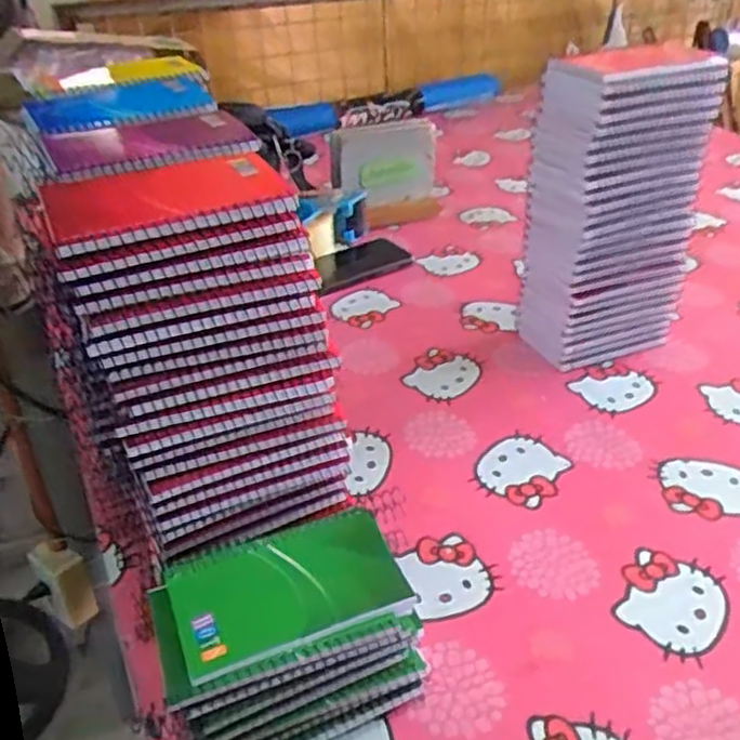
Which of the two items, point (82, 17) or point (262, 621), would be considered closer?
point (262, 621)

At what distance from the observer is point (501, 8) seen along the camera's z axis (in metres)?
1.616

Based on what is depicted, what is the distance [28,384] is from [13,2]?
2.355 ft

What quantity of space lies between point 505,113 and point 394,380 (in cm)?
93.3

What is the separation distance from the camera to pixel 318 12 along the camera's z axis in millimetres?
1430

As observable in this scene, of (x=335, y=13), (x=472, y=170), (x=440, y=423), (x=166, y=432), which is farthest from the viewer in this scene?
(x=335, y=13)

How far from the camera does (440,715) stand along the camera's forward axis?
0.471 meters

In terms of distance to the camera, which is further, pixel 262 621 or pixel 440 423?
pixel 440 423

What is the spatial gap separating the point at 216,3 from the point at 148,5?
0.118 meters

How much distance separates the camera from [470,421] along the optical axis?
0.708 metres

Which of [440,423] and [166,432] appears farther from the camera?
[440,423]

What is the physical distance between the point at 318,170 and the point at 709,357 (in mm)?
797

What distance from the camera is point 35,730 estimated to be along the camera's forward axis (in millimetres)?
1313

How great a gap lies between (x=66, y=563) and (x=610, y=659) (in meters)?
0.852

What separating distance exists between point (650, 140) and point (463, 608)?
0.424m

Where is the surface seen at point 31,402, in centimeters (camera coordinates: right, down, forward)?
(-44.0, 4.3, 99.3)

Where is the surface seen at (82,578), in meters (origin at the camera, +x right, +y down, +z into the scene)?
(-0.417, 0.302, 1.107)

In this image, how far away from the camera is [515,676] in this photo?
49.1 cm

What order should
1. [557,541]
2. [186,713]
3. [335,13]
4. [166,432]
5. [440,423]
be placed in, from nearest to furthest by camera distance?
1. [186,713]
2. [166,432]
3. [557,541]
4. [440,423]
5. [335,13]

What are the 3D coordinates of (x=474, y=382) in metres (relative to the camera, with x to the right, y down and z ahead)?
(0.104, 0.012, 0.762)

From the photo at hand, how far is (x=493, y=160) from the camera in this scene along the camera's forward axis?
1312 millimetres

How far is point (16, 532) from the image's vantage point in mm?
1758

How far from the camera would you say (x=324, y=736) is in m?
0.453
